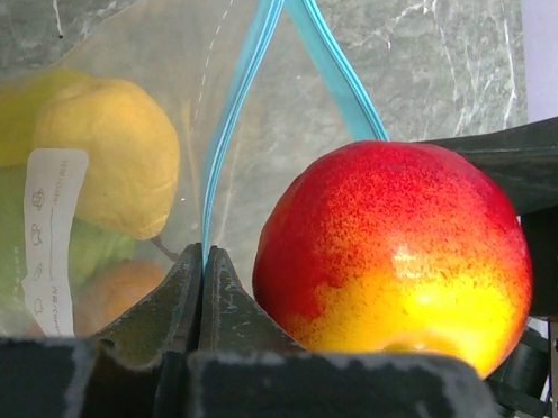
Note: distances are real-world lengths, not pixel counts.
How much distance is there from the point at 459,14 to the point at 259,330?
60.6 centimetres

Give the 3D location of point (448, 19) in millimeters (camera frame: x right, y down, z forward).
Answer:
(195, -220, 578)

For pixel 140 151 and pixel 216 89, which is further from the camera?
pixel 216 89

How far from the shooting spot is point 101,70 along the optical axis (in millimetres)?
347

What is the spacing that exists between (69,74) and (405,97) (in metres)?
0.357

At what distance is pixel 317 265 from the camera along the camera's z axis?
0.124m

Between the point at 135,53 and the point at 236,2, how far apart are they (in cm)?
10.6

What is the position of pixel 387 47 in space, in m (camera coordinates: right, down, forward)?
(0.113, -0.171, 0.523)

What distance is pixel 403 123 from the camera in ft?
1.781

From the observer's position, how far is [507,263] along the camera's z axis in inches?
5.05

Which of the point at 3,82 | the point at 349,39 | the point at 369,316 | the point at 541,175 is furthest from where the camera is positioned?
the point at 349,39

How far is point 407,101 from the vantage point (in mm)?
544

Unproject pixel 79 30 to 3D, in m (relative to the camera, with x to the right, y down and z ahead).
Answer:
(-0.145, -0.130, 0.336)

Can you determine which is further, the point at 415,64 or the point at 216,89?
the point at 415,64

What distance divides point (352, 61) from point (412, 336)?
1.369 feet

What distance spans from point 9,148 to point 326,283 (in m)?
0.256

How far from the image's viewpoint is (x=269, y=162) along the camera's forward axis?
44.0 centimetres

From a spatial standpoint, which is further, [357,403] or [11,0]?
[11,0]

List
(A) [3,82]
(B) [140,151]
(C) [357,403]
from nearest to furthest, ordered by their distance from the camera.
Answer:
(C) [357,403]
(B) [140,151]
(A) [3,82]

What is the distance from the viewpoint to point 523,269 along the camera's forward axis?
133mm

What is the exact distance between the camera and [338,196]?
0.421ft

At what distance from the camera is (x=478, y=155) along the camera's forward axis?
16.0 centimetres

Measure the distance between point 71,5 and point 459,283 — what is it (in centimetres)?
33.0
